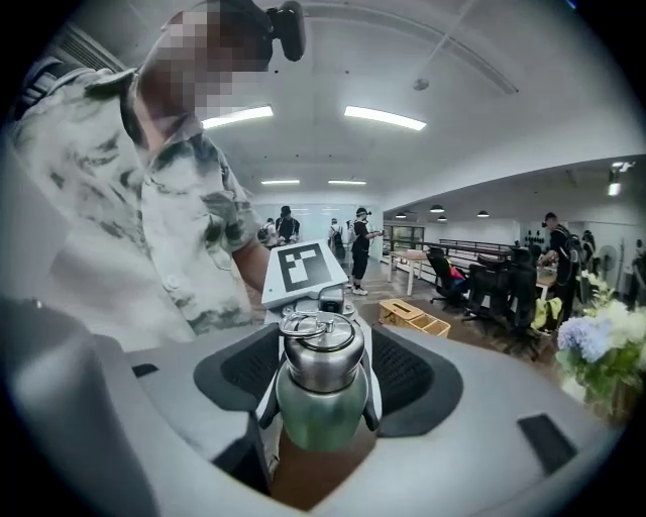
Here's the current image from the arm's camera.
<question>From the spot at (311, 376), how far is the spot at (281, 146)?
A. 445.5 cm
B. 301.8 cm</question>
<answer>A.</answer>
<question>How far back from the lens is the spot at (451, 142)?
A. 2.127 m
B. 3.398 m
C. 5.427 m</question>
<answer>A.</answer>
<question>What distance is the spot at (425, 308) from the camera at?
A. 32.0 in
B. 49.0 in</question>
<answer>A.</answer>
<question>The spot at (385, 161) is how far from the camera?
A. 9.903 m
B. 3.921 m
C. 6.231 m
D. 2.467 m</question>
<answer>B.</answer>
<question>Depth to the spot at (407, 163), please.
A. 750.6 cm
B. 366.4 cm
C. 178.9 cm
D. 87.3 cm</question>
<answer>B.</answer>
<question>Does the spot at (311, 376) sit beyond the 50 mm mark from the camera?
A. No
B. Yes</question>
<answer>B.</answer>
